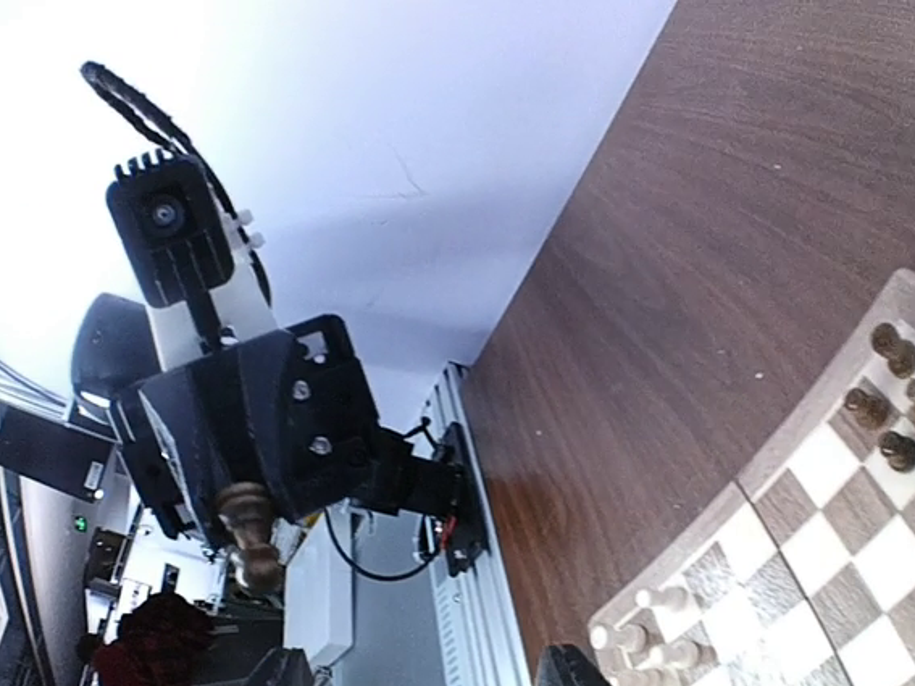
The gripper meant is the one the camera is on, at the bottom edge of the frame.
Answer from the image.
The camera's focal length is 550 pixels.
How big is the gap between the gripper tips and the board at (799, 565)? Reply in plain English.
The Euclidean distance from the gripper fingertips to the board is 21.3 centimetres.

